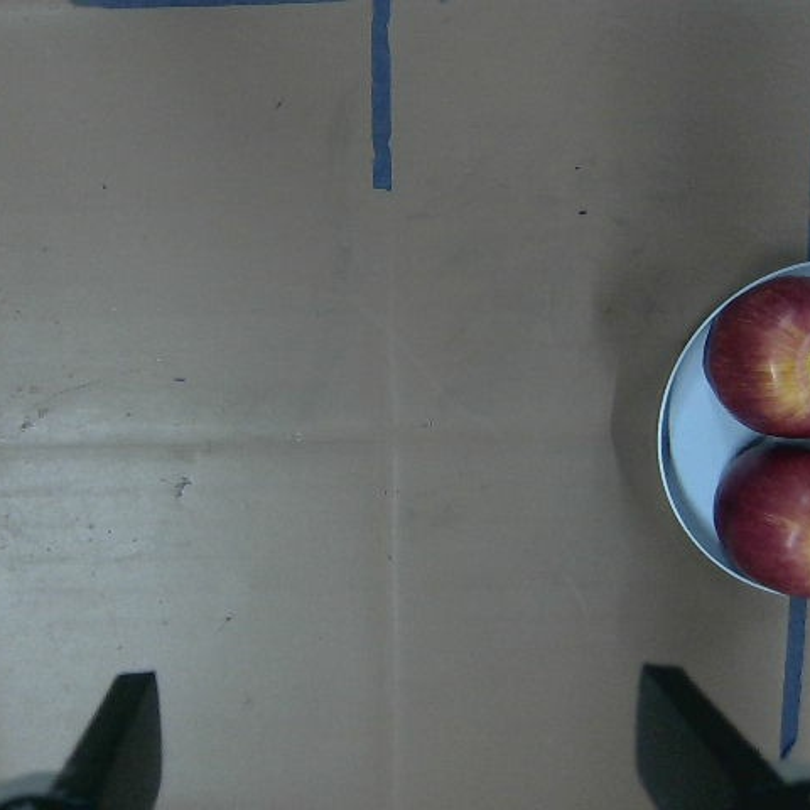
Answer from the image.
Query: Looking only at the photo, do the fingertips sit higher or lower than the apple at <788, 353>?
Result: Lower.
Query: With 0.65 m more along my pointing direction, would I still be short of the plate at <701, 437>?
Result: No.
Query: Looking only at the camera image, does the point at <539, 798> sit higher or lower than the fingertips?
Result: Lower.
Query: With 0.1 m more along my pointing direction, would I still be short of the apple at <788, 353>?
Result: Yes.
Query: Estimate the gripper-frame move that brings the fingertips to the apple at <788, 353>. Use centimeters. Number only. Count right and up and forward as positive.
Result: (19.7, 5.9, 21.0)
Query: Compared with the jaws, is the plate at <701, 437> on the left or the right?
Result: right
